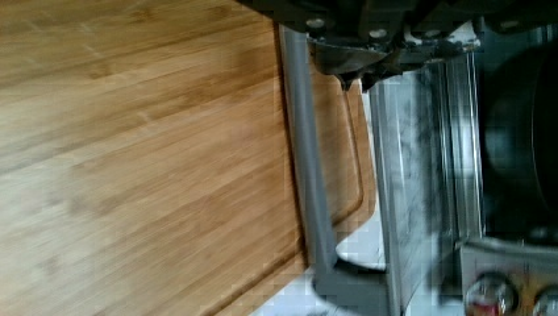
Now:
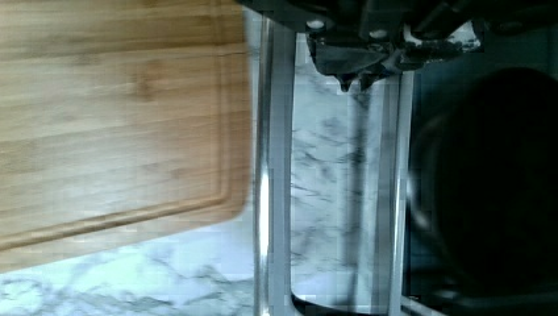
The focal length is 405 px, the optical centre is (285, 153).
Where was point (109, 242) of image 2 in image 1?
[291, 273]
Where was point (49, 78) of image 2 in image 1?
[214, 123]
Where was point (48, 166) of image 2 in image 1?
[231, 216]
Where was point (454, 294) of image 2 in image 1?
[545, 228]
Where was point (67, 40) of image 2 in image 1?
[221, 78]
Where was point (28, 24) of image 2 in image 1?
[183, 67]
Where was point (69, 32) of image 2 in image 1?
[220, 69]
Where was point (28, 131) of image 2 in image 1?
[207, 185]
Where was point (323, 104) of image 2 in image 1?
[401, 92]
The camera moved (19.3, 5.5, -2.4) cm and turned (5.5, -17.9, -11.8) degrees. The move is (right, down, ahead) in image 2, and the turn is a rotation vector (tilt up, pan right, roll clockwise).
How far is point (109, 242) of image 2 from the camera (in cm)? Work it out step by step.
In image 1: (291, 273)
Lens distortion: small
Corrected for the turn = (291, 273) rotated by (-5.5, 17.9, 11.8) degrees = (392, 336)
Shift in x = 392 − 109 = 283 px
Pixels from centre = 392 − 285 = 107 px
Depth = (focal length × move right − pixels from centre × move ahead) ÷ shift = (405 × 19.3 − 107 × (-2.4)) ÷ 283 = (7816.5 − (-256.8)) ÷ 283 = 8073.3 ÷ 283 = 28.5 cm
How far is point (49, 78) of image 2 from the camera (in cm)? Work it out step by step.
In image 1: (214, 123)
Lens distortion: small
Corrected for the turn = (214, 123) rotated by (-5.5, 17.9, 11.8) degrees = (344, 161)
Shift in x = 344 − 49 = 295 px
Pixels from centre = 344 − 285 = 59 px
Depth = (focal length × move right − pixels from centre × move ahead) ÷ shift = (405 × 19.3 − 59 × (-2.4)) ÷ 295 = (7816.5 − (-141.6)) ÷ 295 = 7958.1 ÷ 295 = 27.0 cm
